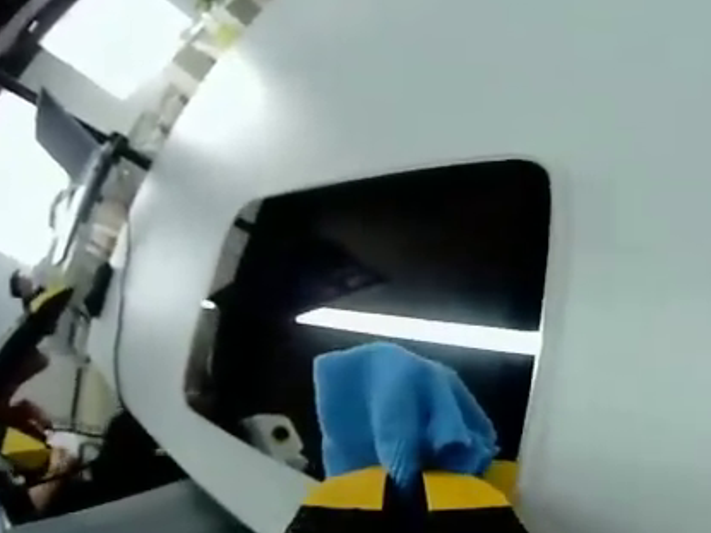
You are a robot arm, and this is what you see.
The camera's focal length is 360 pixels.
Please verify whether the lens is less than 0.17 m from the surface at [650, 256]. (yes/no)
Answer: yes
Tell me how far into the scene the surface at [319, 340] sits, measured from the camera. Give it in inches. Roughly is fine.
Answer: 7
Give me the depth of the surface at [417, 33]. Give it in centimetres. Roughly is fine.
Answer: 26
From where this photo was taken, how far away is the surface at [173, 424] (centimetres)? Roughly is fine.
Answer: 24
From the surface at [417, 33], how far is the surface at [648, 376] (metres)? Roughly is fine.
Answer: 0.29
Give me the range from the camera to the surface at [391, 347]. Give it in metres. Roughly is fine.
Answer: 0.12
